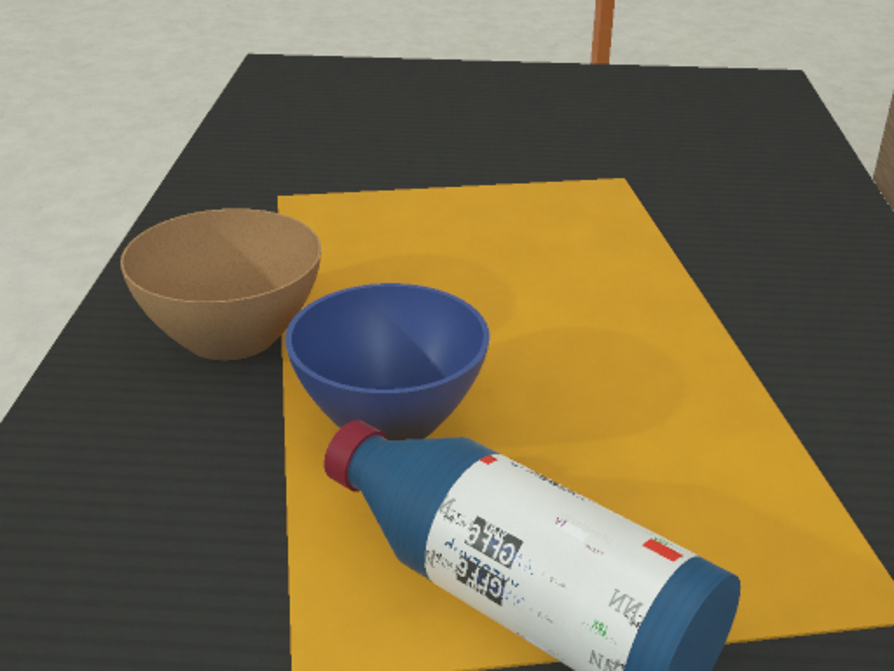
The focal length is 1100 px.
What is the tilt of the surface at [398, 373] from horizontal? 56°
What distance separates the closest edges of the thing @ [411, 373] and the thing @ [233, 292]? 18 mm
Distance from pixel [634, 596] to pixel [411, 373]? 232 mm
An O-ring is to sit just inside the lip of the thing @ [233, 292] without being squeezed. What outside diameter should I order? 108 mm
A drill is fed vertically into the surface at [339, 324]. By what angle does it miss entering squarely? 69°
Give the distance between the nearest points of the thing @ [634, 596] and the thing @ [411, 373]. 9 mm
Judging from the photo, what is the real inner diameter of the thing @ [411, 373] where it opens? 96 mm
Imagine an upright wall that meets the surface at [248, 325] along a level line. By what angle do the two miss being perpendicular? 66°
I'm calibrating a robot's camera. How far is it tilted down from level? 33°
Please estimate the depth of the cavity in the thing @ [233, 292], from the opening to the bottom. 52 mm
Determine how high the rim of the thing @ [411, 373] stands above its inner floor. 49 mm
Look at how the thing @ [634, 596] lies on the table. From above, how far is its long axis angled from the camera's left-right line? 40°
